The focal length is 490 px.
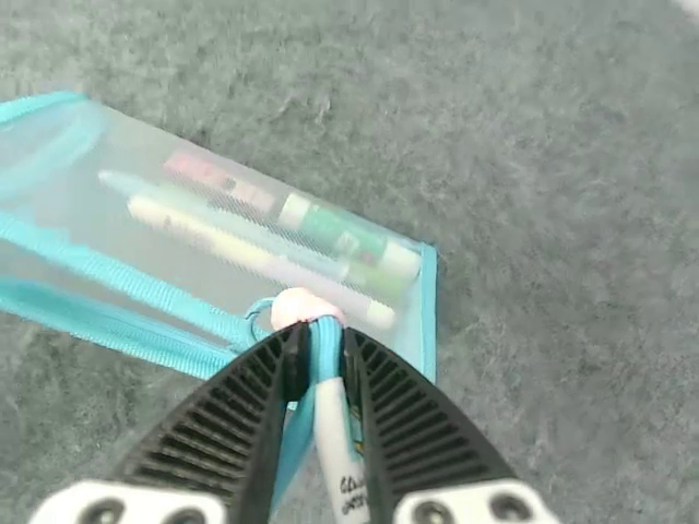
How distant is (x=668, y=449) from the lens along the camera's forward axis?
314mm

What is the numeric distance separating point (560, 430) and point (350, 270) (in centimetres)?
16.4

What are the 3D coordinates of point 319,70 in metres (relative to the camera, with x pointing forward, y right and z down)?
(0.299, -0.025, -0.116)

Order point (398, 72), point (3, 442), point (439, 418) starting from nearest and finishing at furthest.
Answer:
1. point (439, 418)
2. point (3, 442)
3. point (398, 72)

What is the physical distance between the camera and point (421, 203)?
0.990ft

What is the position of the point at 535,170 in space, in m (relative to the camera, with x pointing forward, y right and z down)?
(0.316, 0.112, -0.059)

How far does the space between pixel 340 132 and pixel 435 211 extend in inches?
2.95

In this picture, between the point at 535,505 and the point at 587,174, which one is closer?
the point at 535,505

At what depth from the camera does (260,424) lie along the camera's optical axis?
9.3cm

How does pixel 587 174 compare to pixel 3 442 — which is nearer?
pixel 3 442

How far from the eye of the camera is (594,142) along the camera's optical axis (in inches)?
12.80

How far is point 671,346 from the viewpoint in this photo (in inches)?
12.60

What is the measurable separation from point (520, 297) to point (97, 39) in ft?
0.953

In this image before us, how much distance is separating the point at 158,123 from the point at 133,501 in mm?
252

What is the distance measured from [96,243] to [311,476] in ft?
0.559

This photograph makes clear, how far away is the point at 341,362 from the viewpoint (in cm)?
12.6

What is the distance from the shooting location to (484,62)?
318 mm

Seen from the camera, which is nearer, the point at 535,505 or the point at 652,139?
the point at 535,505

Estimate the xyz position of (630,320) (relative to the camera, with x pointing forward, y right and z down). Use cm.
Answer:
(31.7, 17.3, 3.7)

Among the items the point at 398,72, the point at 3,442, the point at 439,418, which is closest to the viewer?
the point at 439,418

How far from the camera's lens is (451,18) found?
31.7 centimetres

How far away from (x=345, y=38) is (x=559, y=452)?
0.285m

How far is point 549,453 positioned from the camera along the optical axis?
0.300 metres
